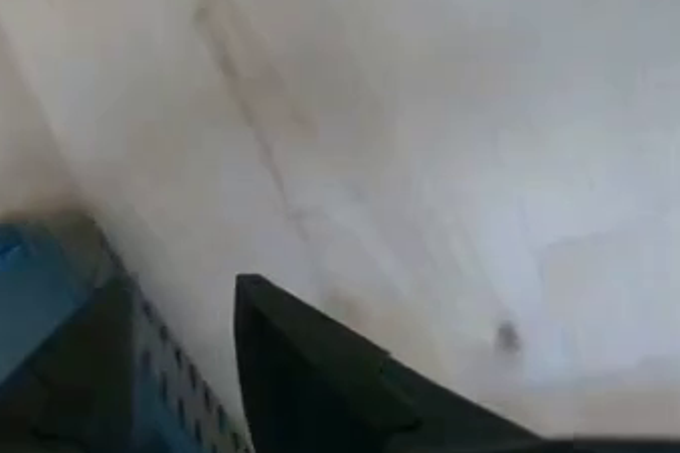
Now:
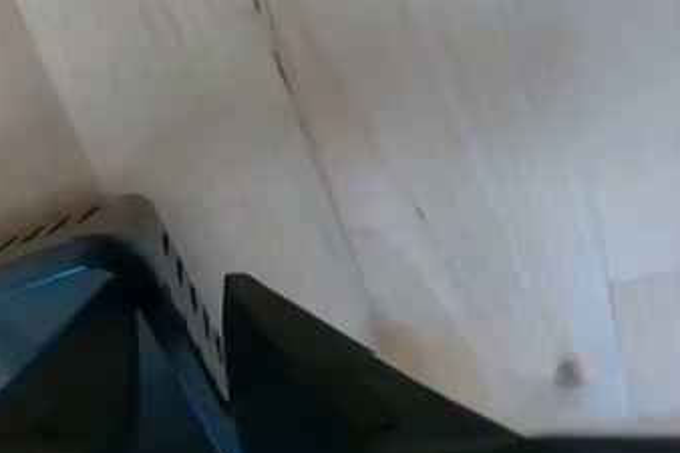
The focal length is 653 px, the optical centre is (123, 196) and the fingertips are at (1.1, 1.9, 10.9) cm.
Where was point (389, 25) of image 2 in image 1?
[316, 30]
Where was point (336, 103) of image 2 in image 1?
[279, 100]
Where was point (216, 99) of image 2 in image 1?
[173, 97]
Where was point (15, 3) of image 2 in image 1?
[0, 27]
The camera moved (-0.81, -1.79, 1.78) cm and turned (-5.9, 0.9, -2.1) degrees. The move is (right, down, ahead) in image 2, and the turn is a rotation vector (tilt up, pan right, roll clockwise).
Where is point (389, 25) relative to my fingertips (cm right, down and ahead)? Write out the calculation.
In image 1: (316, 30)
Lens distortion: small
With the camera's turn undone = (316, 30) rotated by (5.9, -0.9, 2.1) degrees = (318, -35)
Disparity in x = 318 - 389 = -71 px
Pixels from centre = 318 - 123 = 195 px
Depth = (focal length · move right - pixels from centre · move ahead) / disparity = (653 · (-0.81) - 195 · 1.78) / (-71) = (-528.93 - 347.1) / (-71) = -876.03 / (-71) = 12.3 cm
Right of the camera = (x - centre x) · depth / focal length = (389 - 123) · 12.3 / 653 = 5.0 cm
Down from the camera = (y - centre y) · depth / focal length = (25 - 196) · 12.3 / 653 = -3.2 cm
Offset = (right, down, depth) - fingertips = (5.0, -3.2, 12.3) - (1.1, 1.9, 10.9) = (3.9, -5.1, 1.4) cm
Between the fingers? no
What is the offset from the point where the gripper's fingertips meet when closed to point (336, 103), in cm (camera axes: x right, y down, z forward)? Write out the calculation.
In image 1: (279, 100)
Lens distortion: small
With the camera's turn undone = (279, 100) rotated by (5.9, -0.9, 2.1) degrees = (276, 36)
Disparity in y = 36 - 103 = -67 px
Pixels from centre = 36 - 196 = -160 px
Depth = (focal length · move down - pixels from centre · move ahead) / disparity = (653 · (-1.79) - (-160) · 1.78) / (-67) = (-1168.87 - (-284.8)) / (-67) = -884.07 / (-67) = 13.2 cm
Right of the camera = (x - centre x) · depth / focal length = (336 - 123) · 13.2 / 653 = 4.3 cm
Down from the camera = (y - centre y) · depth / focal length = (103 - 196) · 13.2 / 653 = -1.9 cm
Offset = (right, down, depth) - fingertips = (4.3, -1.9, 13.2) - (1.1, 1.9, 10.9) = (3.2, -3.8, 2.3) cm
Between the fingers? no
